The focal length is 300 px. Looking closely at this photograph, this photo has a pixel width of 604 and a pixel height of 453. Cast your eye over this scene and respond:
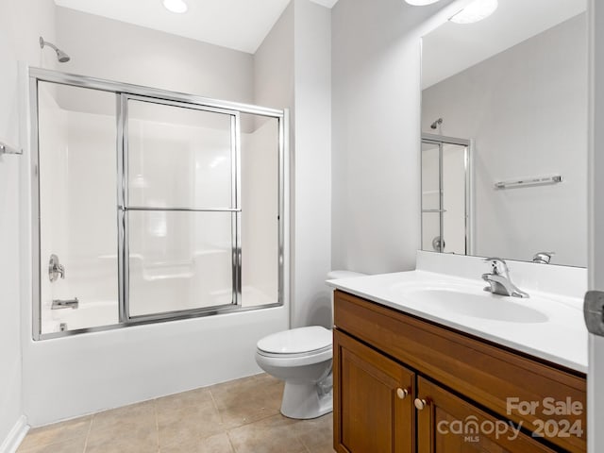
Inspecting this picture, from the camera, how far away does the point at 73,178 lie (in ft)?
8.13

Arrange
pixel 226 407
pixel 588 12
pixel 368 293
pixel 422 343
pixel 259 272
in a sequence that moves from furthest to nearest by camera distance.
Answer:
pixel 259 272
pixel 226 407
pixel 368 293
pixel 422 343
pixel 588 12

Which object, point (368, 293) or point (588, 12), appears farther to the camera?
point (368, 293)

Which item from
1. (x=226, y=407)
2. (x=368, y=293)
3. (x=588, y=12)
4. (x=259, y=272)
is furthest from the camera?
(x=259, y=272)

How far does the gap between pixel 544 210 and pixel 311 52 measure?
1.87 metres

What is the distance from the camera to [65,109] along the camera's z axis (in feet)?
7.96

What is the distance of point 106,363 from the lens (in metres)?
1.77

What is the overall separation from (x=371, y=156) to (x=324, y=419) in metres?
1.57

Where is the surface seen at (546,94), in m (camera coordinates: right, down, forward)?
(0.90, -0.48, 1.12)

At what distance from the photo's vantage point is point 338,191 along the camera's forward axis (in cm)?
227

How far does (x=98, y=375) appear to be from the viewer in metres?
1.76

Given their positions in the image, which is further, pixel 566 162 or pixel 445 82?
pixel 445 82

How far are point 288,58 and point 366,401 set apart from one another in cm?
230

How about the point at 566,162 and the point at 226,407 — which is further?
the point at 226,407

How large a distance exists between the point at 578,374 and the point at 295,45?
2.36 m

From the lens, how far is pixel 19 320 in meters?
1.58

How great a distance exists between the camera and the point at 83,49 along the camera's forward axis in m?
2.47

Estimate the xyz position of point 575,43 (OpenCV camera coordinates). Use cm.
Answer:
(93, -62, 104)

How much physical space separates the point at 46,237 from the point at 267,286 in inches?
60.3

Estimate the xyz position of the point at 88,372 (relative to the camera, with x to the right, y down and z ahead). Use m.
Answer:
(-1.22, 0.83, 1.73)

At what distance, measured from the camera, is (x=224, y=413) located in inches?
68.4

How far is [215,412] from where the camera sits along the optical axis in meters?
1.75

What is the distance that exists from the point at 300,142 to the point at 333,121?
1.02ft
